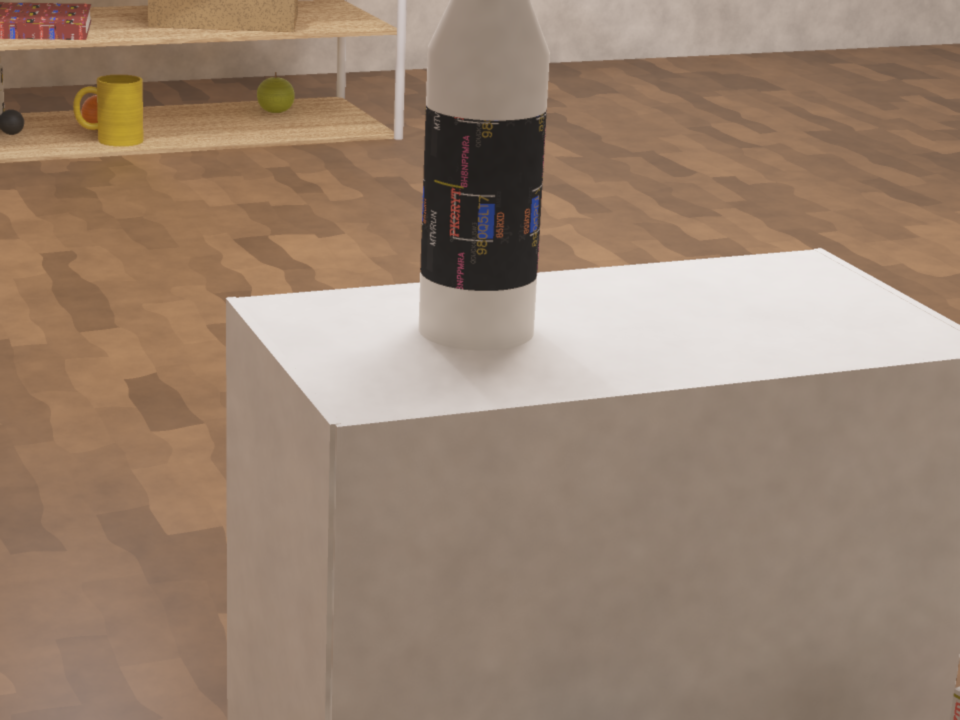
[INFO] the spot at pixel (455, 328) depth value: 1.23 m
[INFO] the spot at pixel (921, 599) camera distance: 1.31 m
[INFO] straight-line distance the spot at pixel (43, 496) to the spot at pixel (706, 212): 1.29 m
[INFO] foreground pick, the spot at pixel (706, 212) vs the spot at pixel (730, 417): The spot at pixel (730, 417)
[INFO] the spot at pixel (43, 496) depth estimate: 1.80 m
[INFO] the spot at pixel (709, 620) depth estimate: 1.25 m
